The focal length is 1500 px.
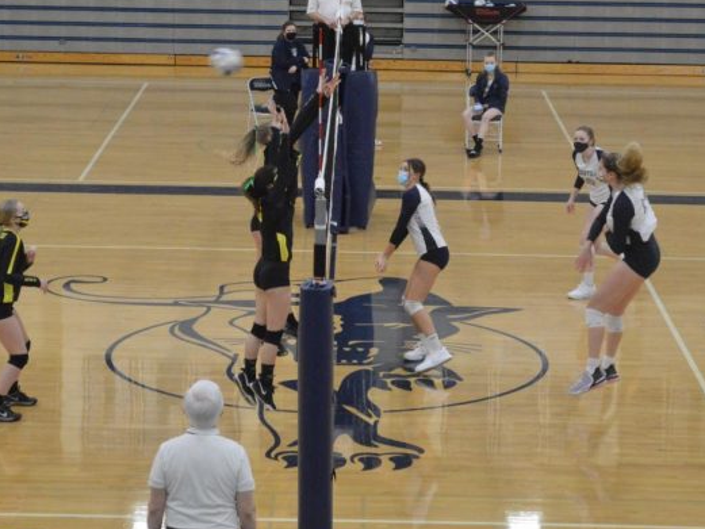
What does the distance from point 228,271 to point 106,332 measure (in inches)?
86.4

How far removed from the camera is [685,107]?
2514 centimetres

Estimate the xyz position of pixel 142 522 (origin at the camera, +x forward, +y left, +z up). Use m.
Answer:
(9.23, 1.29, -1.58)

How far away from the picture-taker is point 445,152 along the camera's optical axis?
68.5 ft

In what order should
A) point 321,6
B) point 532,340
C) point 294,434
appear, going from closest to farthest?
1. point 294,434
2. point 532,340
3. point 321,6

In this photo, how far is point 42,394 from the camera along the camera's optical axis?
11379 mm

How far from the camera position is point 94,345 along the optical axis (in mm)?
12519

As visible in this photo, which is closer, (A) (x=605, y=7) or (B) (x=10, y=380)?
(B) (x=10, y=380)

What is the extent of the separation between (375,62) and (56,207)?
40.8ft

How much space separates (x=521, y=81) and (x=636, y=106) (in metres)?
3.24

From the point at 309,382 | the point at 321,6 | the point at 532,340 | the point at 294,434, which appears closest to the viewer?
the point at 309,382

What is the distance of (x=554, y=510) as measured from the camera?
9.51 m

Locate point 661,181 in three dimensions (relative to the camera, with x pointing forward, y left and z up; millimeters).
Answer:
(19186, -3955, 1059)

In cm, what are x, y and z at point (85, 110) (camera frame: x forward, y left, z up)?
(2361, 422, 244)

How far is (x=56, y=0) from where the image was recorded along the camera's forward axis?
28.4 metres

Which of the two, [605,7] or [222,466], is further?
[605,7]

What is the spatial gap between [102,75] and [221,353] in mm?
16127

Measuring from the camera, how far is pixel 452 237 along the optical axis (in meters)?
16.4

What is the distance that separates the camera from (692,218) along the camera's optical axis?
17281mm

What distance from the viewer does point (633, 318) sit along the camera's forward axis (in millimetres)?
13658

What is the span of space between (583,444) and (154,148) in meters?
11.3

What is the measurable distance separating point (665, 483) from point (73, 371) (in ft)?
15.5

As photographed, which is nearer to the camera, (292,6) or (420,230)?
(420,230)
